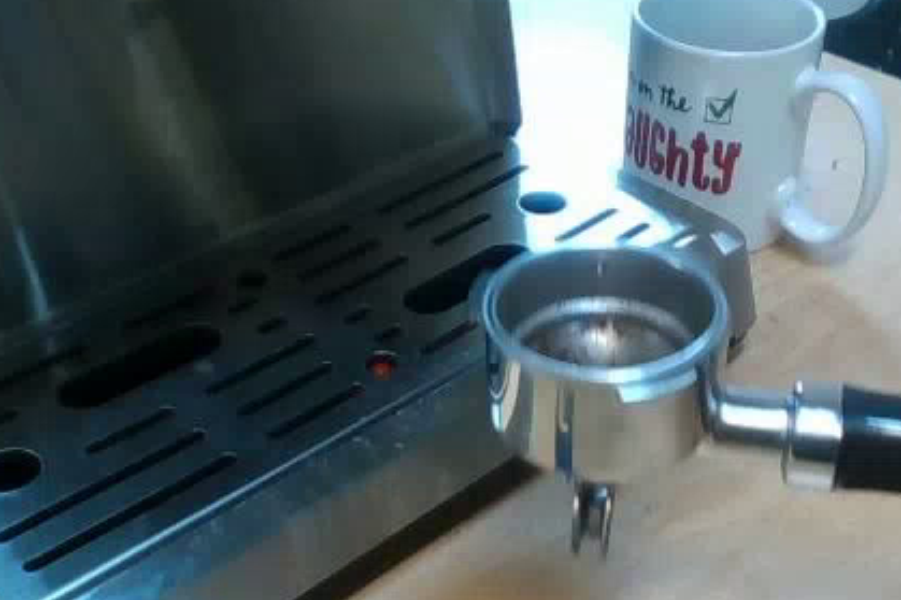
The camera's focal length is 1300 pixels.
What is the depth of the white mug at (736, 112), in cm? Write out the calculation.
Real span ≈ 10.9 cm
Opposite edges: (626, 107), (882, 119)
Span in pixels = sqrt((882 - 626)^2 + (119 - 107)^2) = 256 px
Depth = focal length * real span / span in pixels = 1300 * 10.9 / 256 = 55.4 cm
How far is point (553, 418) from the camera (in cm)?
32.4
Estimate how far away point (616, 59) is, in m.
0.738
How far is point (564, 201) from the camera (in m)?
0.507
